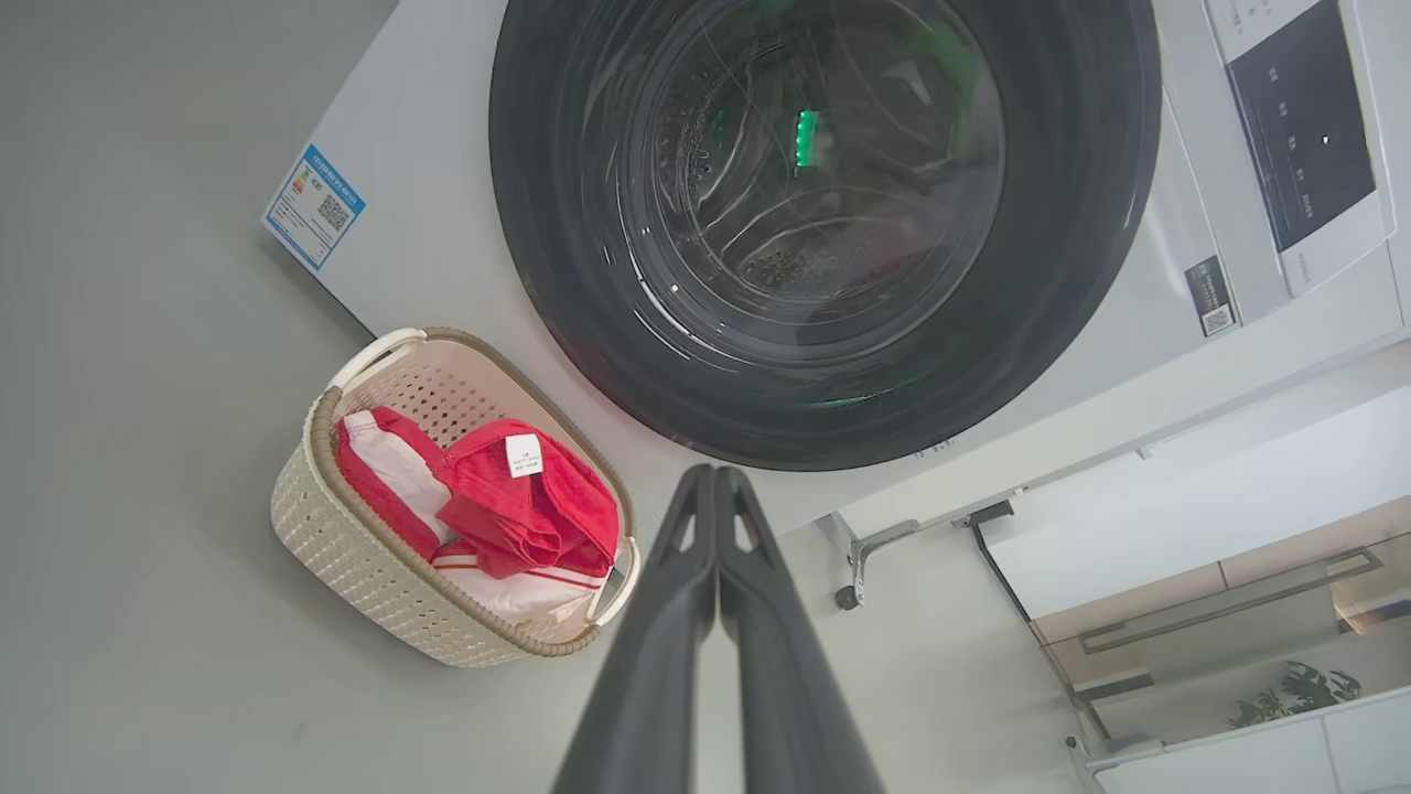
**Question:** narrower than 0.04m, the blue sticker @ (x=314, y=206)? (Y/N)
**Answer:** N.

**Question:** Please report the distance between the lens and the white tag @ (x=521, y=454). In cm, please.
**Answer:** 40.0cm.

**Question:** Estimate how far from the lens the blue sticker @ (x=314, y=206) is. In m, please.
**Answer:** 0.516m.

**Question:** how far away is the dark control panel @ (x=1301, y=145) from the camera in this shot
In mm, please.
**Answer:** 367mm.

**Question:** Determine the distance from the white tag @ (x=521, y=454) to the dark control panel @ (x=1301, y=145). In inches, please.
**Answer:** 24.4in.

